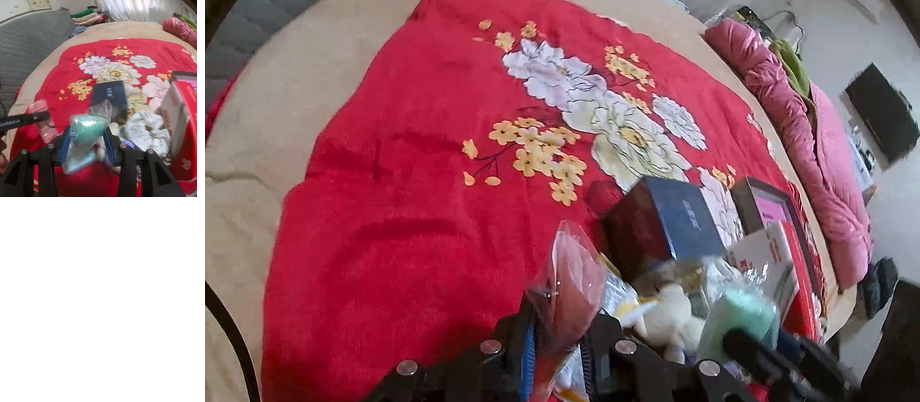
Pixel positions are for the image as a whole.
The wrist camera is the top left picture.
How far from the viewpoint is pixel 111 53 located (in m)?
0.417

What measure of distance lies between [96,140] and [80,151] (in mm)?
28

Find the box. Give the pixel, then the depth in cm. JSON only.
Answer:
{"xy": [108, 93], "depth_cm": 19.0}

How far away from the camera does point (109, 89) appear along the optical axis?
0.198 m

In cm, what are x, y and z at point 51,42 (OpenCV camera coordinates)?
(-46.3, -60.2, 75.6)

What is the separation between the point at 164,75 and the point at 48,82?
45.9 centimetres

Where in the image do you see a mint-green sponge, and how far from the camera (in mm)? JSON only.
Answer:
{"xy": [88, 128], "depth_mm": 97}

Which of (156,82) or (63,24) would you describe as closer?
(156,82)

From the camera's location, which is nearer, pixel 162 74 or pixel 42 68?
pixel 162 74

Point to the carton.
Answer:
(187, 126)

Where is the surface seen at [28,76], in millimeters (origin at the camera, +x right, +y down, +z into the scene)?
(-485, -169, 514)

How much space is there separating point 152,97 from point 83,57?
0.377 metres

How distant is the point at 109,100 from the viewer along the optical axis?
0.178 meters

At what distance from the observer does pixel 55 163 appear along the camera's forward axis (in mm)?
57

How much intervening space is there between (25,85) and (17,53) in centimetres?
27.7

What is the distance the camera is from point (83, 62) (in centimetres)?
42.5

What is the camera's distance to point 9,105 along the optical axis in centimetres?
35.8

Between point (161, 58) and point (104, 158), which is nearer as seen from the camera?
point (104, 158)

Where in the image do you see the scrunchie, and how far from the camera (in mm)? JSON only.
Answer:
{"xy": [149, 130], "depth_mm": 153}

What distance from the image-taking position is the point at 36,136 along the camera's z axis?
21.4 centimetres

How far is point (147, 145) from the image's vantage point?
11.7 centimetres
